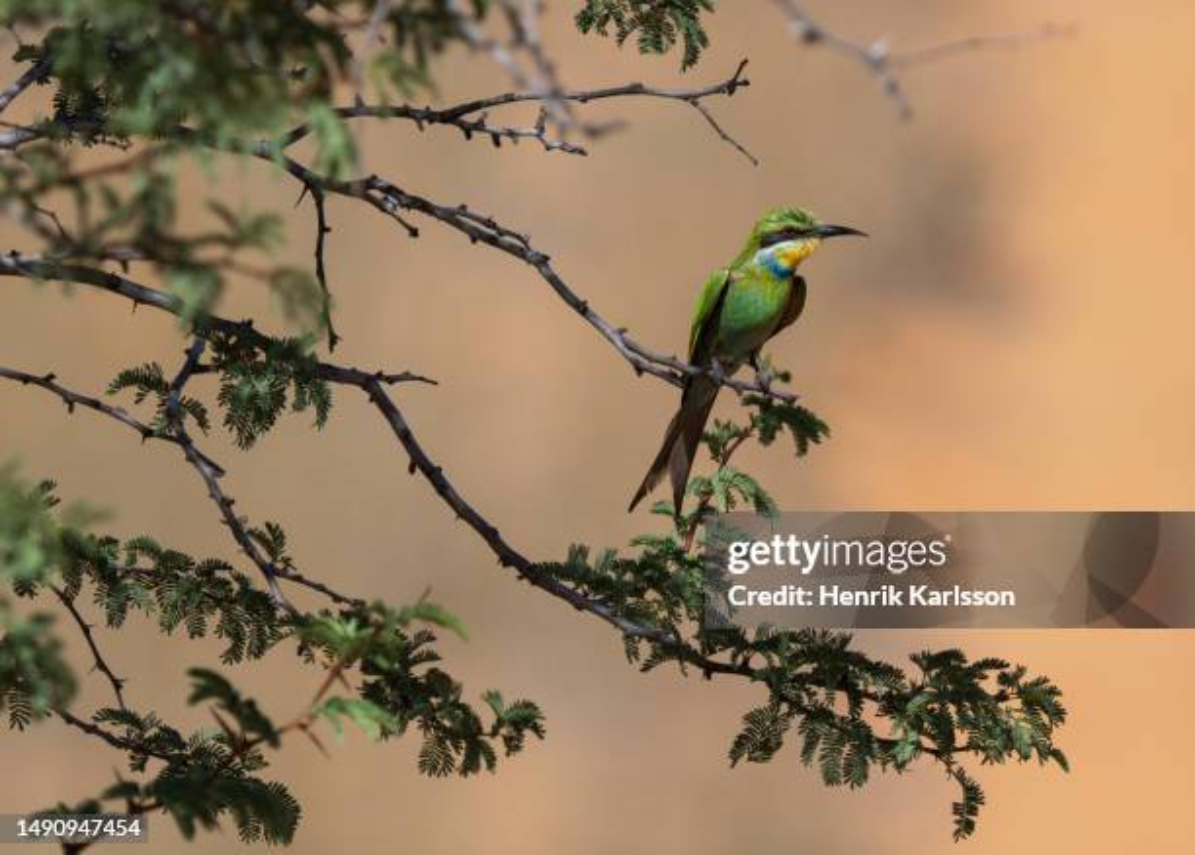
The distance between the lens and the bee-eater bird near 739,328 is one hundred fifty-six centimetres.
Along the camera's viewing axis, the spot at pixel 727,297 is one hundred fifty-seven centimetres out.
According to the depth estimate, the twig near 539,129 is one hundred twenty-seven centimetres from the camera.
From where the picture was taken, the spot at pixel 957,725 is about one hundred twenty-one centimetres away.
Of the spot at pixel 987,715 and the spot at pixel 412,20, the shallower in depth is the spot at pixel 412,20.
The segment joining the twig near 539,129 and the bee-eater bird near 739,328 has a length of thirty-three centimetres.
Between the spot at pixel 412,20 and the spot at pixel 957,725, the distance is forty-four centimetres.
